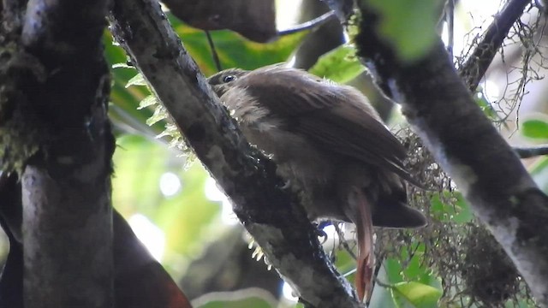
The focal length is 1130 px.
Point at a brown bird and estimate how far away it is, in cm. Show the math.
Position in the image: (325, 150)
Edges: (241, 69), (399, 227)
Size in the image = √((399 - 241)² + (227 - 69)²) = 223 px
Real size ≈ 12.0 cm
Distance from the camera = focal length · real size / size in the image = 1130 · 12.0 / 223 = 60.8 cm
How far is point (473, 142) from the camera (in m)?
0.464
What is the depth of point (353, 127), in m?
0.607
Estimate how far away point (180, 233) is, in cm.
82.0
